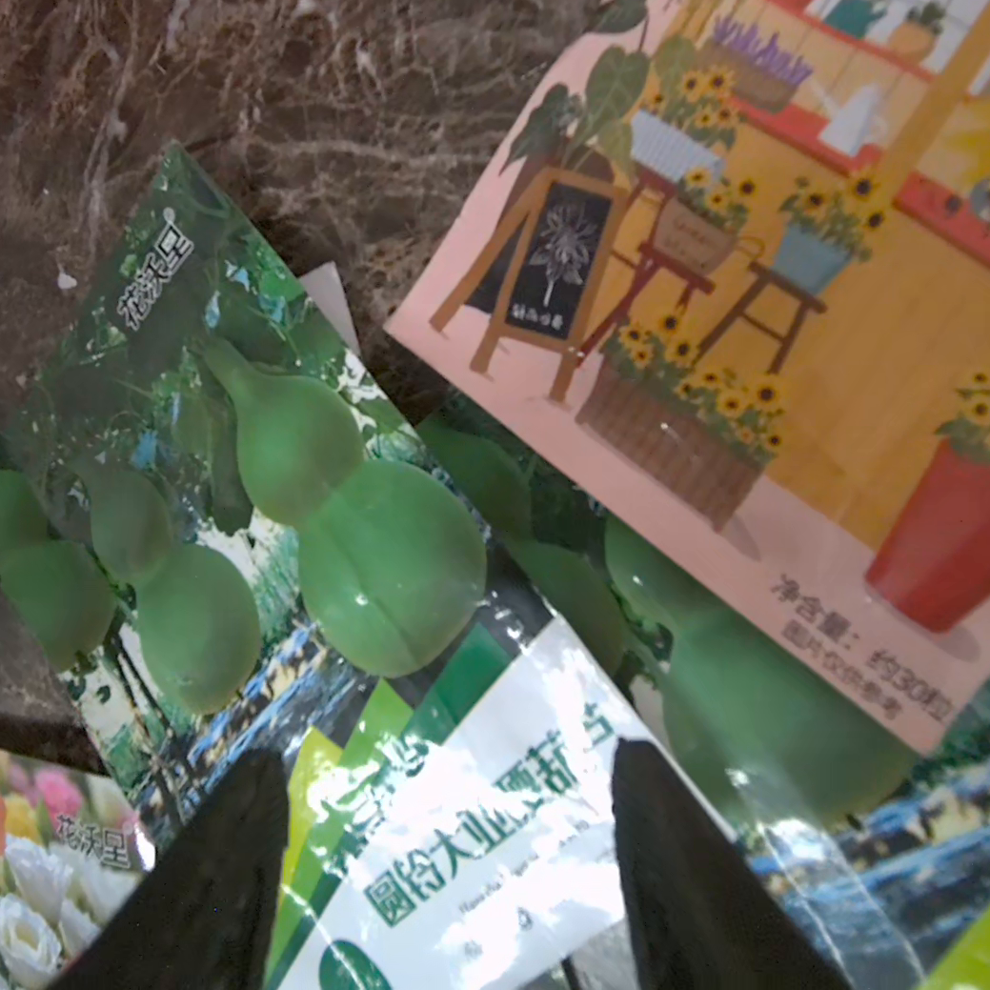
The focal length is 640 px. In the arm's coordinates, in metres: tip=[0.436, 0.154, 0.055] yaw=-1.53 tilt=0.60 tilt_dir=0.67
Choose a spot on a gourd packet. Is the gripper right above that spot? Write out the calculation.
Gourd packet: at (289, 519)
Going straight down, the gripper lands at: (509, 694)
Error right in the image: about -0.052 m
Error up in the image: about 0.029 m
Image right, in the arm's axes = (cos(yaw), sin(yaw)) = (cos(-1.53), sin(-1.53)) = (0.041, -0.999)
Image up, in the arm's axes = (-sin(yaw), cos(yaw)) = (0.999, 0.041)
Move = error right * image right + error up * image up = -0.052 * (0.041, -0.999) + 0.029 * (0.999, 0.041) = (0.027, 0.053) m
New position = tip + move = (0.436, 0.154) + (0.027, 0.053) = (0.463, 0.207) m
Distance to move = sqrt(0.027^2 + 0.053^2) = 0.059 m
Lined up (within 0.02 m)? 0.059 >= 0.02, so no
